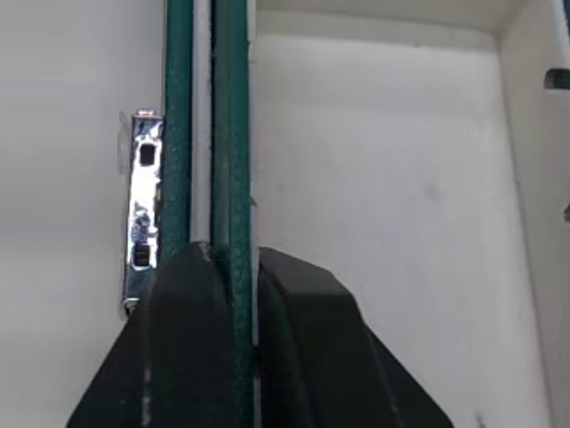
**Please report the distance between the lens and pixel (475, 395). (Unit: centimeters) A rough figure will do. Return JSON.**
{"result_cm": 12}

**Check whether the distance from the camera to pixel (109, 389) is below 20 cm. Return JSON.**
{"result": true}

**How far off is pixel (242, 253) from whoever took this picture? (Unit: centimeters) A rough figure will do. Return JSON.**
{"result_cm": 9}

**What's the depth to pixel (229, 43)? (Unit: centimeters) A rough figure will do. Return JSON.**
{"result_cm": 10}

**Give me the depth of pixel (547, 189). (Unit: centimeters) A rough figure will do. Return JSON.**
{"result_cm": 12}

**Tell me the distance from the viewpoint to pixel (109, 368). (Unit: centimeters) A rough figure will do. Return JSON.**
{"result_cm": 7}

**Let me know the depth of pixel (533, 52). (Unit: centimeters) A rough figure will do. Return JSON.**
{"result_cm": 13}

